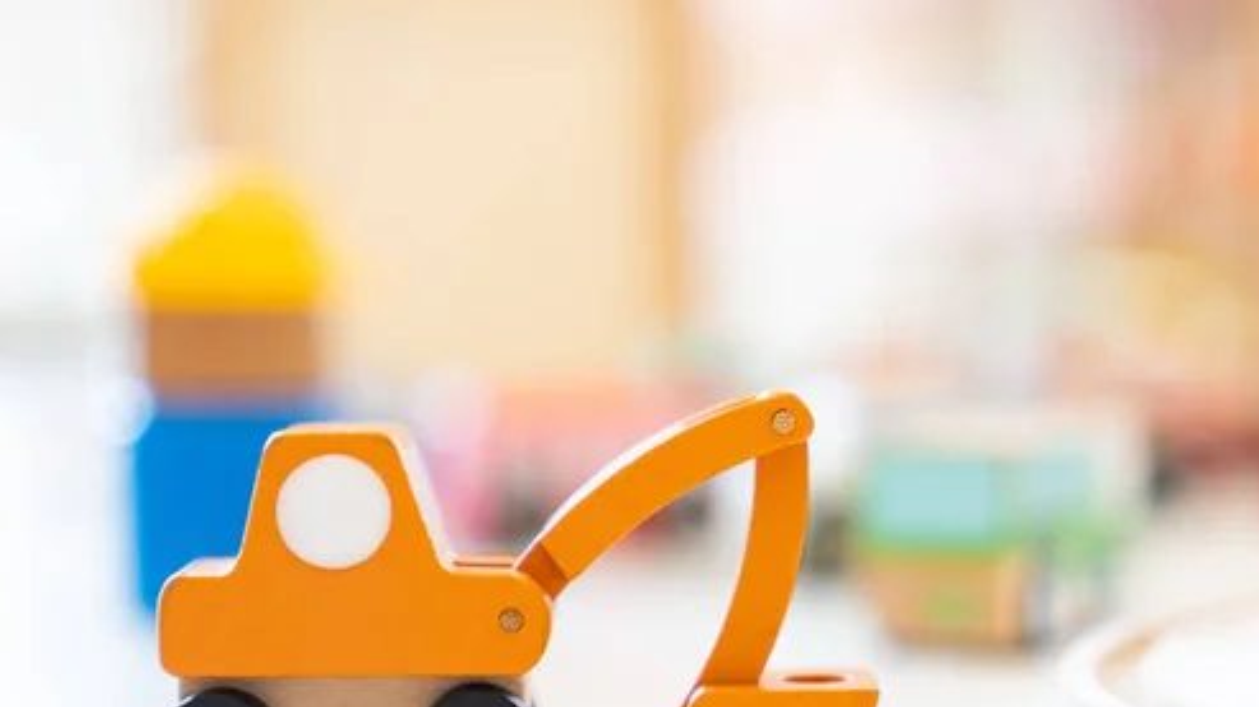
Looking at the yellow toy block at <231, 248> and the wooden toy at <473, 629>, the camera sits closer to the wooden toy.
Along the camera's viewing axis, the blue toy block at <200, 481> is sixty centimetres out.
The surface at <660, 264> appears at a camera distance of one hundred five centimetres.
